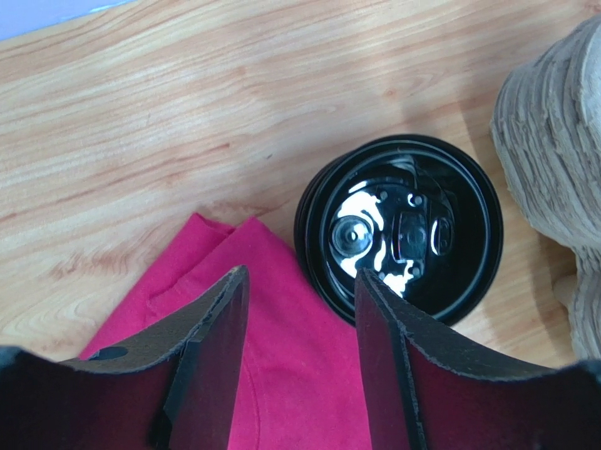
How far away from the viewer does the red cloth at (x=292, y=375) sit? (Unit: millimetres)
approx. 219 mm

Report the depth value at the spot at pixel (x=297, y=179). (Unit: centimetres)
approx. 24.0 cm

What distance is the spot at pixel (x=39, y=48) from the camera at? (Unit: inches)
approx. 8.9 in

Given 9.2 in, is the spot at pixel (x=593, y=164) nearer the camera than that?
yes

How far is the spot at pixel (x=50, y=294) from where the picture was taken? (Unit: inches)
approx. 8.9 in

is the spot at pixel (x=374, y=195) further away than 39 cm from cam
no

